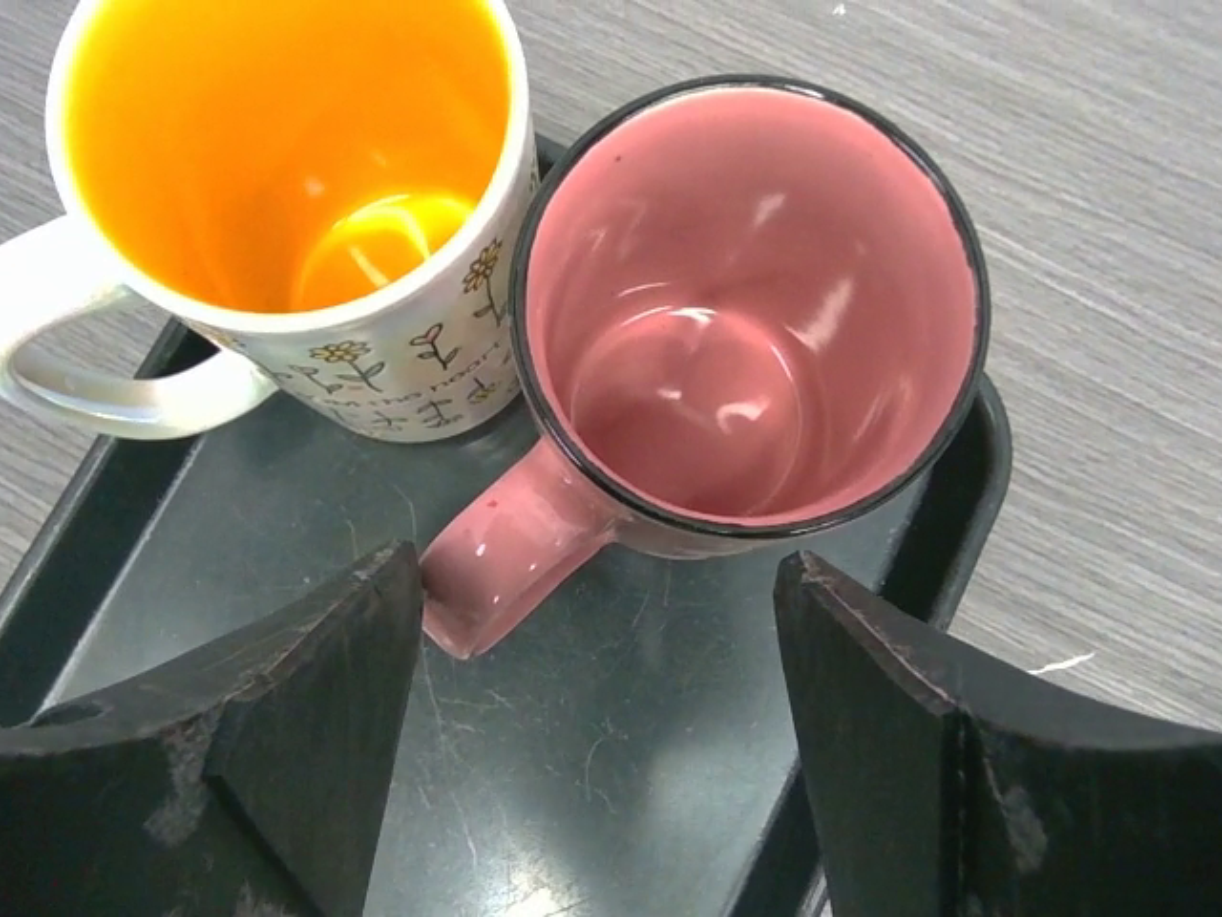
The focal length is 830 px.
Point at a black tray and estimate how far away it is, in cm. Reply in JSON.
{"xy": [596, 791], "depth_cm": 24.8}
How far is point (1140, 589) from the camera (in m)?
0.261
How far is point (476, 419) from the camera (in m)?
0.248
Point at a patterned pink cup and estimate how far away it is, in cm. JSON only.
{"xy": [749, 281], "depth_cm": 21.0}
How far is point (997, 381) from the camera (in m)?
0.270
